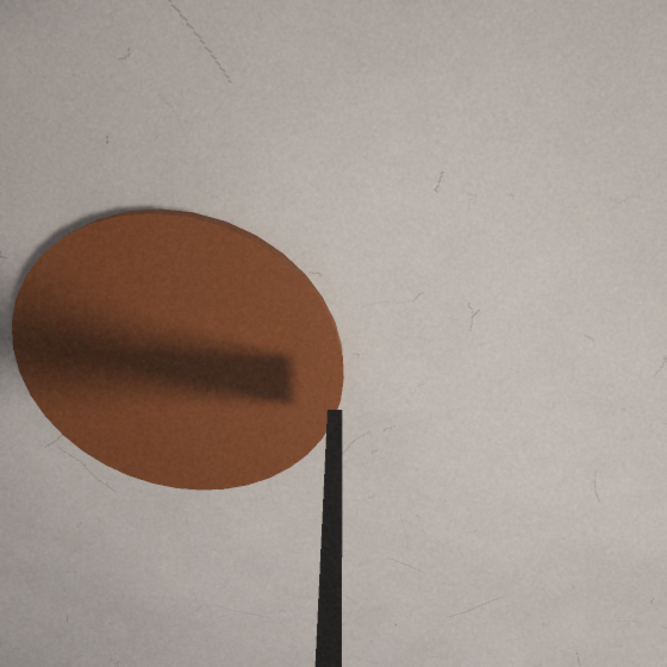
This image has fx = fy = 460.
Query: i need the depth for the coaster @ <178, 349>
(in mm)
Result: 119 mm
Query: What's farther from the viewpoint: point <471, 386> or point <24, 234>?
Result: Point <471, 386>
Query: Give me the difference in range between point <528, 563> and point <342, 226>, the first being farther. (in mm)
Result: 59 mm
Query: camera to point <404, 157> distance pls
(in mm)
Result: 100 mm
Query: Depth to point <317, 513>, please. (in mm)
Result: 154 mm
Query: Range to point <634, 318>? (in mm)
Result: 118 mm
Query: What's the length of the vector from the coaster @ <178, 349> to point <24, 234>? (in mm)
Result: 44 mm
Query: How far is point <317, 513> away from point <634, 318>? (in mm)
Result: 110 mm
